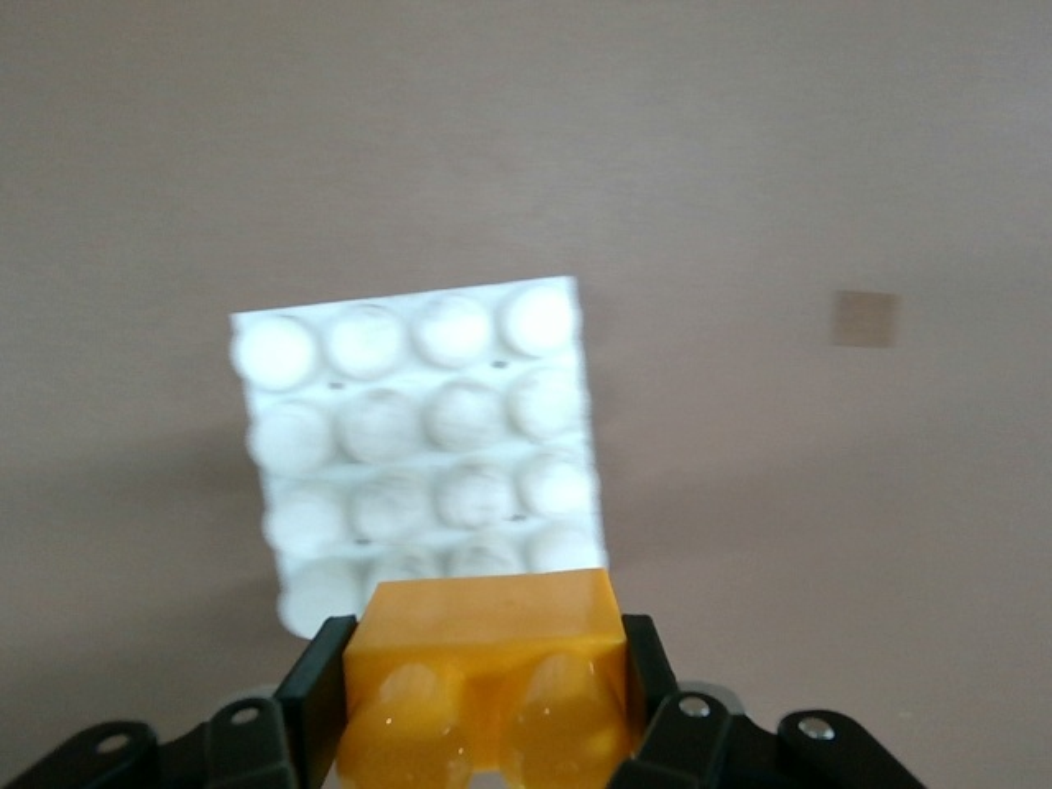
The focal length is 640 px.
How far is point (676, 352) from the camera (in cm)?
26.7
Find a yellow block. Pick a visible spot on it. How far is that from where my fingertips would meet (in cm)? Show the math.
Where the fingertips would meet: pixel (491, 642), depth ~ 16.4 cm
Yellow block: pixel (477, 674), depth ~ 13.7 cm
Ahead = object depth - fingertip depth = 13.7 - 16.4 = -2.7 cm
Right of the fingertips ~ -0.1 cm
Down from the fingertips ~ -0.3 cm
Total distance = sqrt(ahead**2 + right**2 + down**2) = sqrt((-2.7)**2 + (-0.1)**2 + (-0.3)**2) = 2.7 cm
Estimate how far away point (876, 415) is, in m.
0.284
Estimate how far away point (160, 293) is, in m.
0.237
